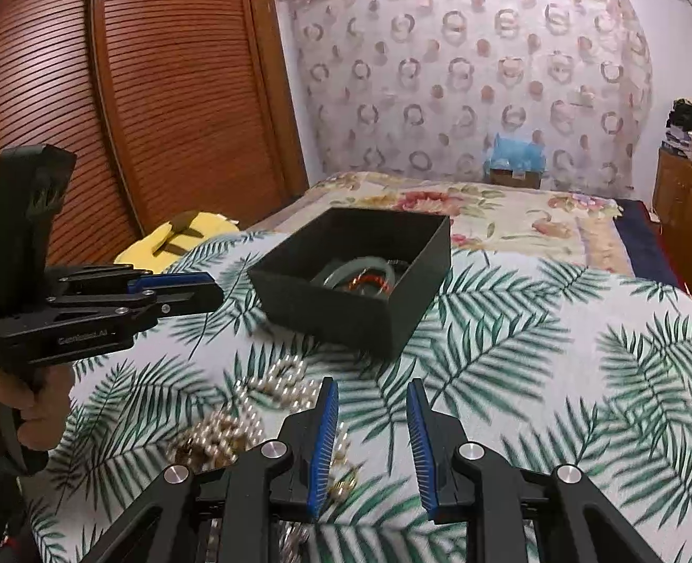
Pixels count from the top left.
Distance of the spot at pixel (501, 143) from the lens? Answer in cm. 174.0 cm
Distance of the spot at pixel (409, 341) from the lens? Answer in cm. 23.7 cm
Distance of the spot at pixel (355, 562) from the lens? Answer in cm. 11.5 cm
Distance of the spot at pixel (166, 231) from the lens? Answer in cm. 72.1 cm
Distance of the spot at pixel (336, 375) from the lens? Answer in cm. 22.4 cm
